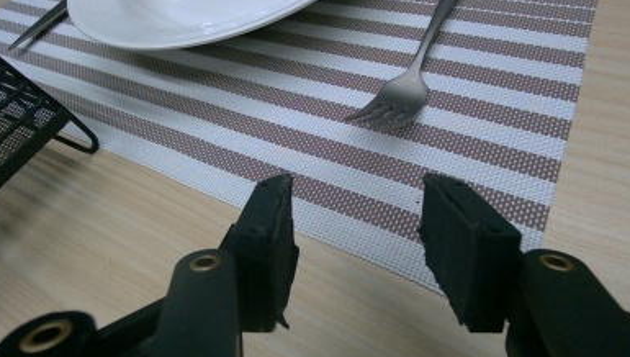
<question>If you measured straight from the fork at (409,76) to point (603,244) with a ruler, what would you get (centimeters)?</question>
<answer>Somewhere around 11.0 centimeters.</answer>
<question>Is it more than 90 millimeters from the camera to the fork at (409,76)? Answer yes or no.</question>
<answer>yes</answer>
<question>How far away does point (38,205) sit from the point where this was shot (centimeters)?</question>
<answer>Point (38,205) sits about 19.0 centimeters away.</answer>
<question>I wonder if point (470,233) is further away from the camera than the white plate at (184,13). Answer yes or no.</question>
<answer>no</answer>
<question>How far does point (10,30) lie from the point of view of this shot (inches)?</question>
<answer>About 11.9 inches.</answer>
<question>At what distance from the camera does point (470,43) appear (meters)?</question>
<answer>I'd estimate 0.188 meters.</answer>
